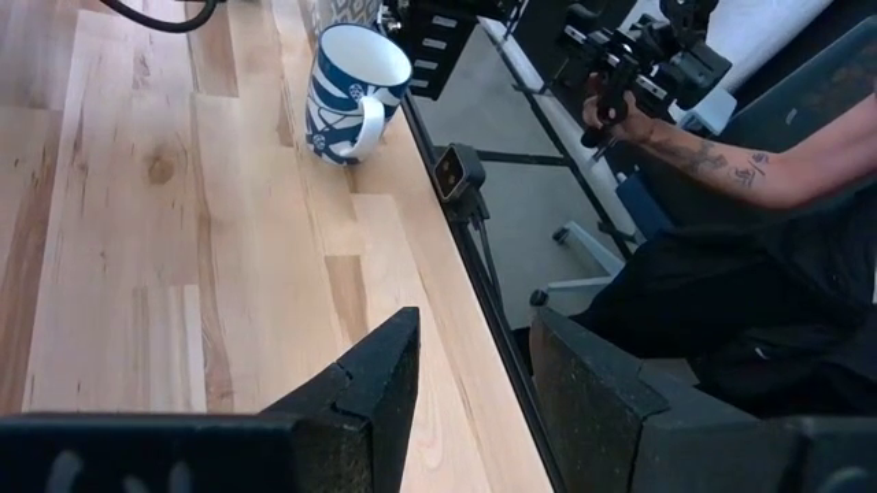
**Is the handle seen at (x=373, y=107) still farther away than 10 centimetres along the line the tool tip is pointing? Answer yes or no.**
Yes

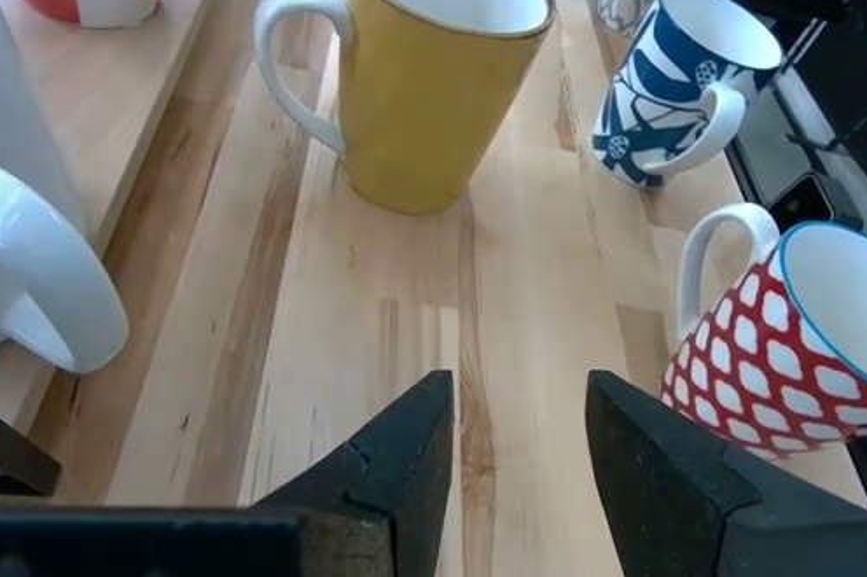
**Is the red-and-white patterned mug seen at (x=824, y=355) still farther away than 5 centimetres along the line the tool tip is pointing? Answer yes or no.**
Yes

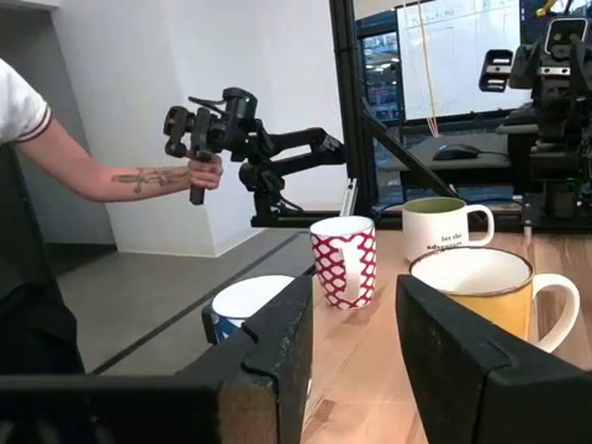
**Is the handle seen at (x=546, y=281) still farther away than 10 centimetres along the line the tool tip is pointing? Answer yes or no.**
Yes

